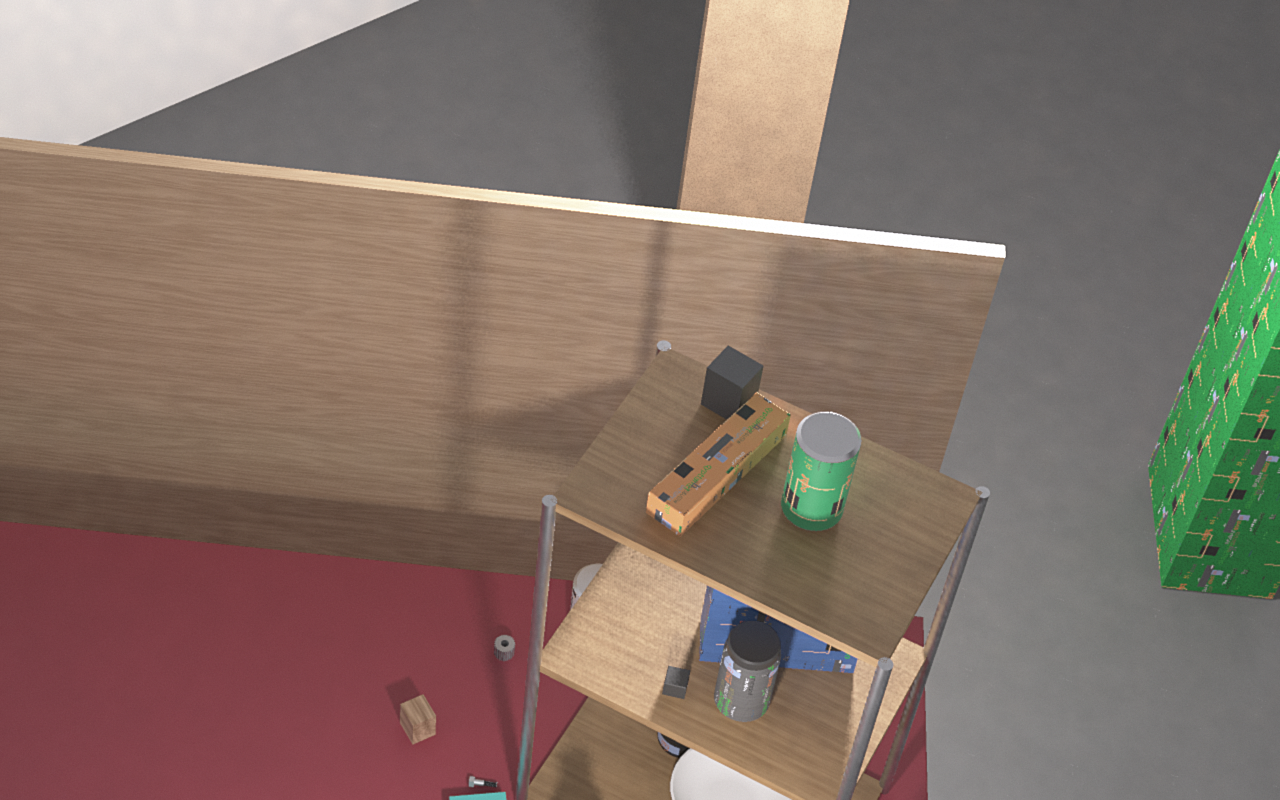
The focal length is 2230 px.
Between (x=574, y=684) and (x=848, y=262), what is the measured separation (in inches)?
25.45

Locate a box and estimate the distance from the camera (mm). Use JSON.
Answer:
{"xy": [717, 464], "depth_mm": 2316}

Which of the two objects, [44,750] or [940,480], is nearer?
[940,480]

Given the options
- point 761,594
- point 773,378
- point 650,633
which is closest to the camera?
point 761,594

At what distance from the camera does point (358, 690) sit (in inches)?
112.70

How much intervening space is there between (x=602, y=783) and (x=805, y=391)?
0.587 metres

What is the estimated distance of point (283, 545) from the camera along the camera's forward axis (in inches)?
130.04

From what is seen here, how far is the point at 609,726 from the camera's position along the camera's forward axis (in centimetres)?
284.6

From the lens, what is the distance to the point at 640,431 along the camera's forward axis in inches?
93.85

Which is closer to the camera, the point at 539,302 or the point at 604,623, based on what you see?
the point at 604,623

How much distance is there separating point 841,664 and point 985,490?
30.8cm

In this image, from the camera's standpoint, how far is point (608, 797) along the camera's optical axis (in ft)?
9.117

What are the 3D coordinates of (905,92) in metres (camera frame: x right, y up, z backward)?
(0.591, 0.685, -4.966)

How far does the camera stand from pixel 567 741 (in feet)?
9.272

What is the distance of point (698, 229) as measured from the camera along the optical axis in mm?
2751

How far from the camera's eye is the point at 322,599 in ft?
9.674

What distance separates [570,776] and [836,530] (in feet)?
2.131

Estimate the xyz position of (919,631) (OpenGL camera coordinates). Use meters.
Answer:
(0.376, -0.312, -3.001)
